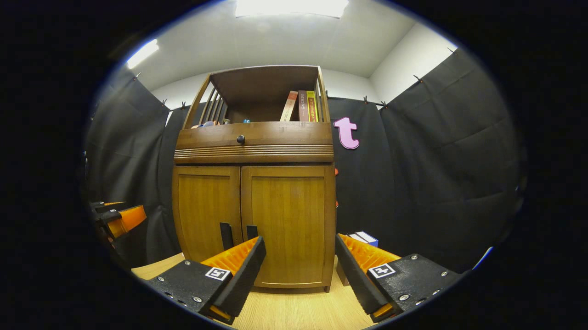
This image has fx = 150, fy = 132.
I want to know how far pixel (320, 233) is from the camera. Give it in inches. 16 in.
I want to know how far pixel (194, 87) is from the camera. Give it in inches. 58 in.
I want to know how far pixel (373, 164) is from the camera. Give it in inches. 39 in.
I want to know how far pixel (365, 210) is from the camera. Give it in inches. 36 in.
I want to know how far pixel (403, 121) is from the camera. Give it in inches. 36 in.
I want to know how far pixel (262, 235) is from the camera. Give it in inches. 15 in.
